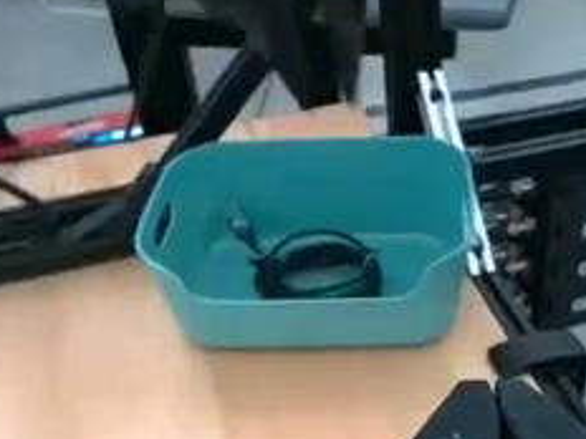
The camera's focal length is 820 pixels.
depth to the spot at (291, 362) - 51.5 cm.
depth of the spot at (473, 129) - 68.6 cm.
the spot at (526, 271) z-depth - 72.2 cm.
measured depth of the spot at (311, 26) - 43.5 cm.
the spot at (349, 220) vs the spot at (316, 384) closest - The spot at (316, 384).
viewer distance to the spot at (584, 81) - 260.3 cm.
